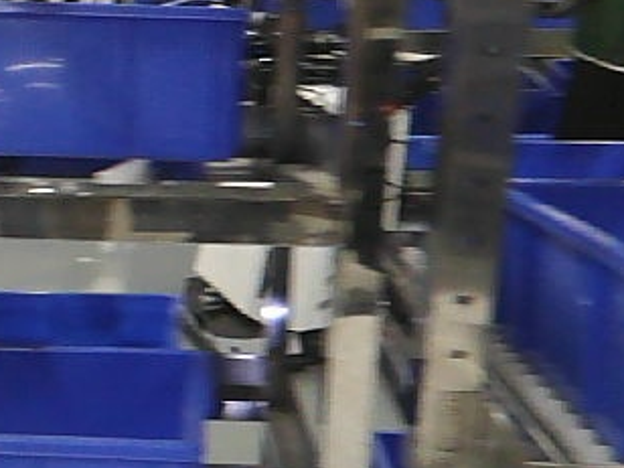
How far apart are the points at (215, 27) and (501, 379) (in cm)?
50.5
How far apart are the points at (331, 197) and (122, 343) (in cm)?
89.5
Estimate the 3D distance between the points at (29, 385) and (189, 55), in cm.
42.9
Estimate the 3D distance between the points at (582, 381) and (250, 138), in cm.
76.0
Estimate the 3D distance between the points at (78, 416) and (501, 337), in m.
0.493
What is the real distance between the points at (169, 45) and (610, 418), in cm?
64.7
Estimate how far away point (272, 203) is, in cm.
77.0
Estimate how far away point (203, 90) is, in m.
1.147
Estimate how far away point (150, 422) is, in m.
1.189
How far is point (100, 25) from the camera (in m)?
1.127
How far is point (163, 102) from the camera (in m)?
1.157
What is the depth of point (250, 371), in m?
1.641
